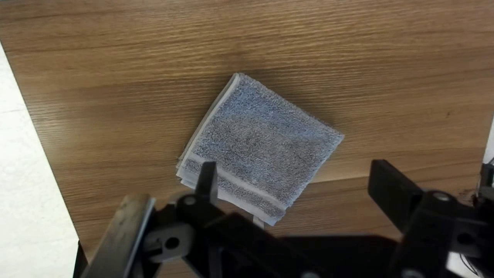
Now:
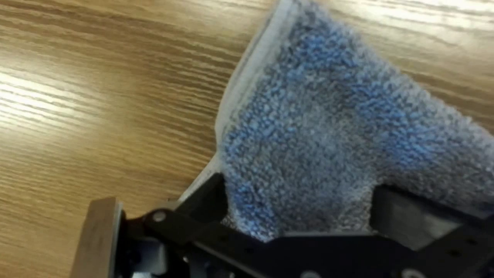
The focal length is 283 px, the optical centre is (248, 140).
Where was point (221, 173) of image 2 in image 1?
on the gripper
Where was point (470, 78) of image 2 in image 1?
[410, 55]
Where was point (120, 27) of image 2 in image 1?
[278, 75]
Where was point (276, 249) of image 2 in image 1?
on the gripper
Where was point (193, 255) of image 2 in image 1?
on the gripper
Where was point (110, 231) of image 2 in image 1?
on the gripper
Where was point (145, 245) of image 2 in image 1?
on the gripper
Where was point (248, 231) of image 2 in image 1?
on the gripper
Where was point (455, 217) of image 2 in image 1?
on the gripper
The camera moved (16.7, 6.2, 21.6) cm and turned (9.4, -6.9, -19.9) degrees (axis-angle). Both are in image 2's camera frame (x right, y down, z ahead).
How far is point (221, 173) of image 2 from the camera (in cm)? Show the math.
In image 1: it moves with the camera, so can't triangulate
Depth by eye ≈ 13.9 cm
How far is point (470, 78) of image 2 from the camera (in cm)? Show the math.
In image 1: (410, 55)
Lens distortion: small
Corrected for the turn = (410, 55) rotated by (-9.4, 6.9, 19.9) degrees = (468, 167)
Shift in y = 167 − 78 = 89 px
Pixels from centre = 167 − 140 = 27 px
Depth = (focal length × move down − pixels from centre × move ahead) / shift = (283 × 6.2 − 27 × 21.6) / 89 = (1754.6 − 583.2) / 89 = 1171.4 / 89 = 13.2 cm
